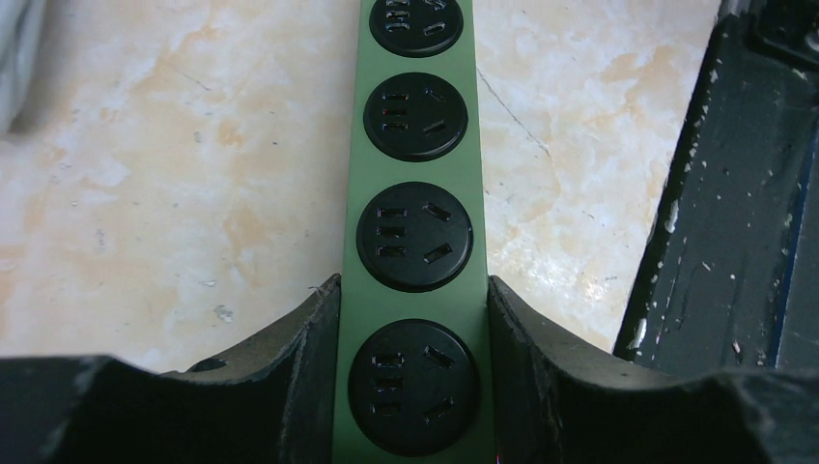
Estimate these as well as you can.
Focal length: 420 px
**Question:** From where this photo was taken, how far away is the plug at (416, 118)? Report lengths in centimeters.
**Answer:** 14.4 cm

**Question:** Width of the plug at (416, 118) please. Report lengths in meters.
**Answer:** 0.036 m

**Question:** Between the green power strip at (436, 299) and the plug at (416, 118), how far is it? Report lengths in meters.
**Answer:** 0.063 m

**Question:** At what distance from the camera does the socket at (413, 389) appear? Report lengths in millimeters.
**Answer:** 114 mm

